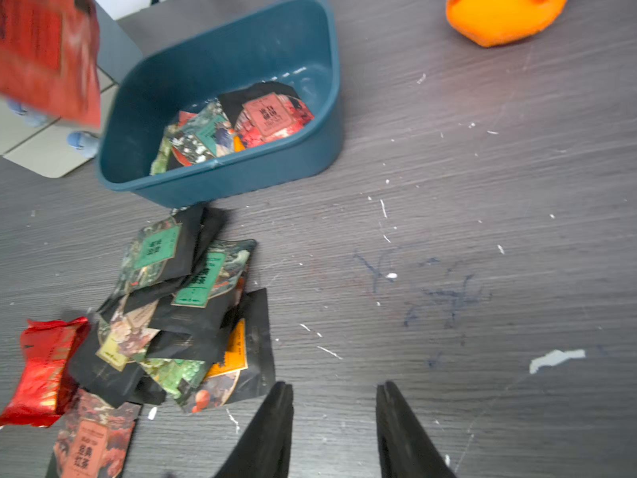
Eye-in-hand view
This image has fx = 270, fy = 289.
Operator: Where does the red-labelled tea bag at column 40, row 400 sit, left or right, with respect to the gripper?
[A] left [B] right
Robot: [A]
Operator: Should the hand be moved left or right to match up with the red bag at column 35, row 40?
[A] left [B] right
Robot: [A]
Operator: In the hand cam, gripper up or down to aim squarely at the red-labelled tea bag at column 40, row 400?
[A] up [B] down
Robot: [B]
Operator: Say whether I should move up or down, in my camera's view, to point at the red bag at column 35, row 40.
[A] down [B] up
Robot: [B]
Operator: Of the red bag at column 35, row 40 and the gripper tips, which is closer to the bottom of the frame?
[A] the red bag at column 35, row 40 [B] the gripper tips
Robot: [B]
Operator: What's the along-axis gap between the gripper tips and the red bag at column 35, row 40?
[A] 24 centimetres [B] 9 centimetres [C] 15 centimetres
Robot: [C]
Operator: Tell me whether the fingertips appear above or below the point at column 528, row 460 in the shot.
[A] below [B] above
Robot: [B]
